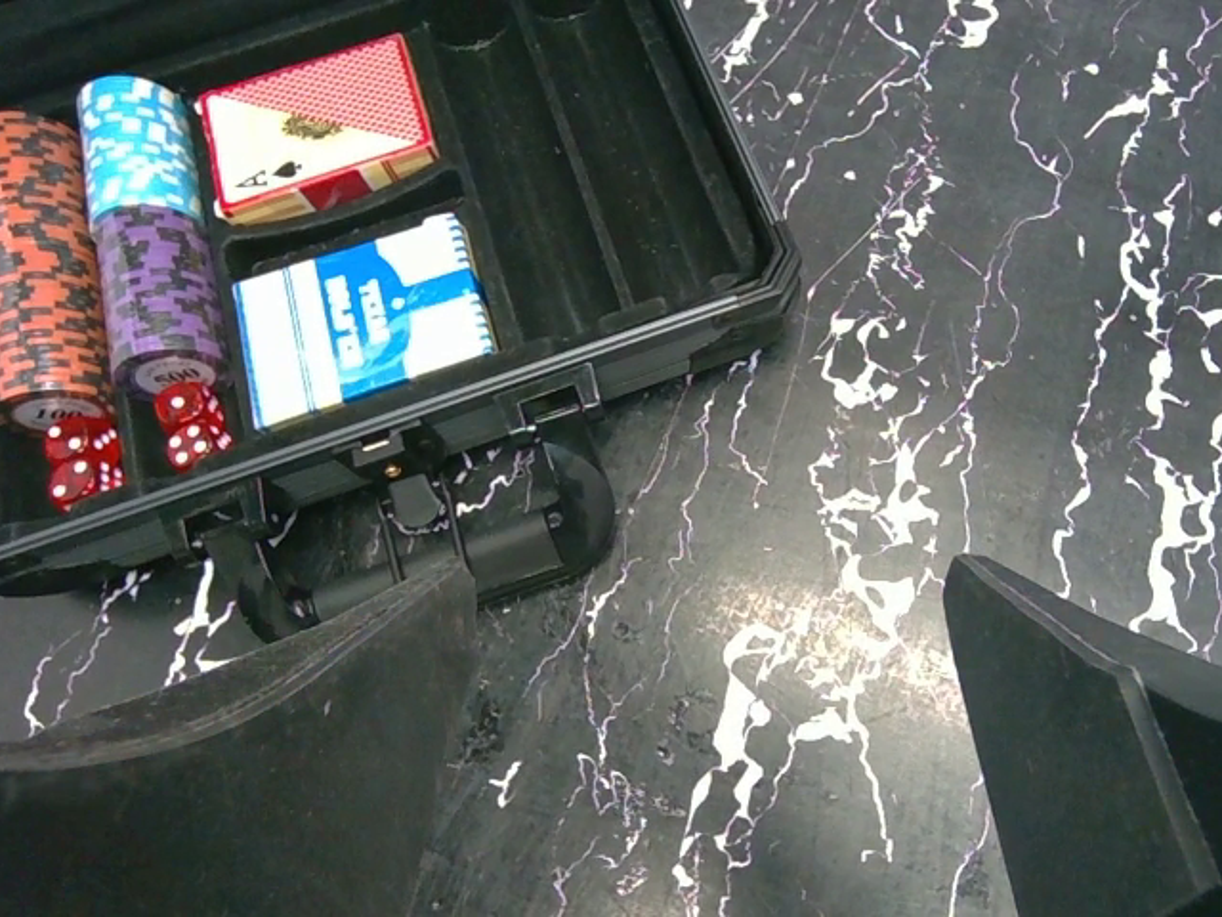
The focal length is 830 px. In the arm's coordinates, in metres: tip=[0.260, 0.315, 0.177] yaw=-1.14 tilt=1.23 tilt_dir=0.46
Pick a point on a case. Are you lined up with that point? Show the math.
Case: pixel (594, 180)
Going straight down, the gripper lands at: (745, 673)
Gap right in the picture ≈ -0.061 m
Gap up in the picture ≈ 0.206 m
Picture right, in the arm's axes = (cos(yaw), sin(yaw)) = (cos(-1.14), sin(-1.14)) = (0.418, -0.909)
Picture up, in the arm's axes = (-sin(yaw), cos(yaw)) = (0.909, 0.418)
Move = gap right · picture right + gap up · picture up = -0.061 · (0.418, -0.909) + 0.206 · (0.909, 0.418) = (0.162, 0.142) m
Goal = tip + move = (0.260, 0.315) + (0.162, 0.142) = (0.422, 0.457) m
Length of the move = √(0.162² + 0.142²) = 0.215 m
Lined up (within 0.02 m)? 0.215 ≥ 0.02, so no
